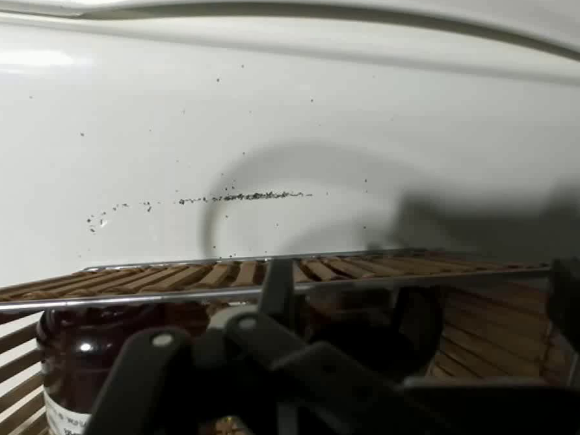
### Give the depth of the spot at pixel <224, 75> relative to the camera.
Roughly 9.1 inches.

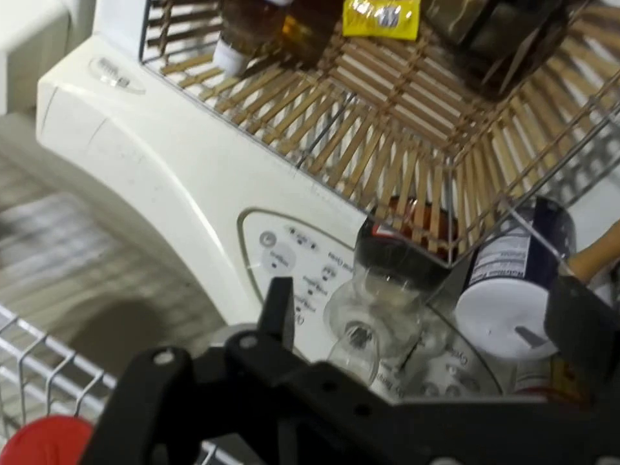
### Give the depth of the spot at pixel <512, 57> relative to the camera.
Roughly 15.0 inches.

